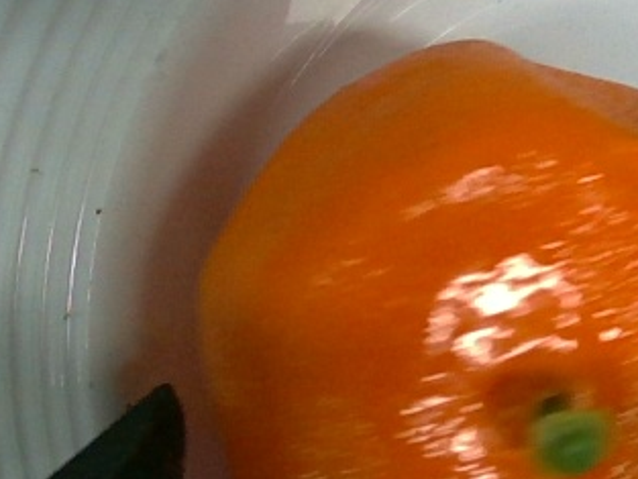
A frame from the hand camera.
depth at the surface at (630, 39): 13.3 cm
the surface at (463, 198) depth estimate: 8.0 cm
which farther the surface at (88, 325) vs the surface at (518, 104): The surface at (88, 325)
